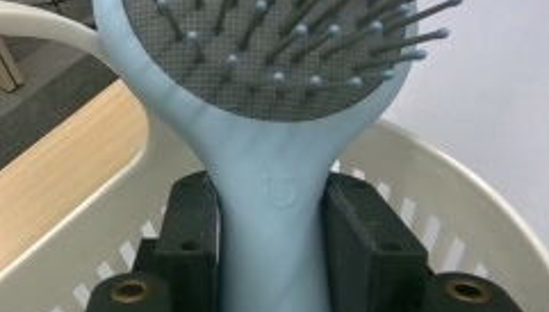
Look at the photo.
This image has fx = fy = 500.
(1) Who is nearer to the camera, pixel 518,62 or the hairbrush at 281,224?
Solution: The hairbrush at 281,224.
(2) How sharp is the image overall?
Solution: The image is somewhat soft and low in resolution, but the main objects are still easy to make out.
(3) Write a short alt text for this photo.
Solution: Light blue hairbrush held by a gripper above a white basket
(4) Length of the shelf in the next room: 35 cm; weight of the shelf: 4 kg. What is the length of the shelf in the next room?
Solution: The shelf in the next room is 35 cm long.
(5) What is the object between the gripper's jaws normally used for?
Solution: Brushing and detangling hair
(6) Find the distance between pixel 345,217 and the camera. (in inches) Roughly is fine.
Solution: 3 inches.
